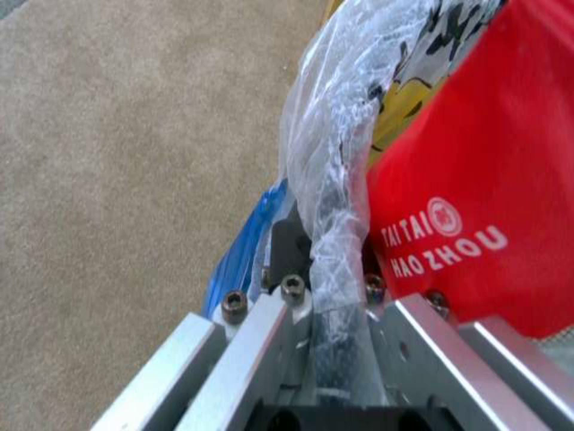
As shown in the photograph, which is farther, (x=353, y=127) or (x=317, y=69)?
(x=317, y=69)

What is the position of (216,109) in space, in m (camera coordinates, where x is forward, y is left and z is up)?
(0.600, 0.143, 0.163)

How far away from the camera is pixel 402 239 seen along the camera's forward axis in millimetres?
118

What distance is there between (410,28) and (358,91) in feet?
0.08

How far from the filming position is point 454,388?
2.59 inches

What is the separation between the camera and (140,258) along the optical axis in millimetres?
431

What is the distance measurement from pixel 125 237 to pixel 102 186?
78 millimetres

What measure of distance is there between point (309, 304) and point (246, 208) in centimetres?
43.5

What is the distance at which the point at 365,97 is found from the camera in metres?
0.11

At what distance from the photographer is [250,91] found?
0.66 metres

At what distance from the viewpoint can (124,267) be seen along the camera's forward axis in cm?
41.8

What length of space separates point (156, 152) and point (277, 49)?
1.289 ft

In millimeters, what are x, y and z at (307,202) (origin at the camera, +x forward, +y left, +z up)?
(119, -8, 4)

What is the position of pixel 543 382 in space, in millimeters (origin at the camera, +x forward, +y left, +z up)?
(65, -57, -28)

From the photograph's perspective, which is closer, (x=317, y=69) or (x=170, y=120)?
(x=317, y=69)

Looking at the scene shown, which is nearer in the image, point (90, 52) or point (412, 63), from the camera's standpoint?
point (412, 63)

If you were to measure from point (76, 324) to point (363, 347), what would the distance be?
40.8 cm

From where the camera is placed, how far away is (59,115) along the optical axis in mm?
484

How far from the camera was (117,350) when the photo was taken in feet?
1.23

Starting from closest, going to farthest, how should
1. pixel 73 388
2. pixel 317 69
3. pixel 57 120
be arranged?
pixel 317 69 < pixel 73 388 < pixel 57 120

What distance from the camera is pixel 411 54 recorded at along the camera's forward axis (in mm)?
112

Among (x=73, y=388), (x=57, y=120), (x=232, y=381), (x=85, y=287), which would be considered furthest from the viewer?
(x=57, y=120)

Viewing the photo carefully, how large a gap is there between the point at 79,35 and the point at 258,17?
0.41m
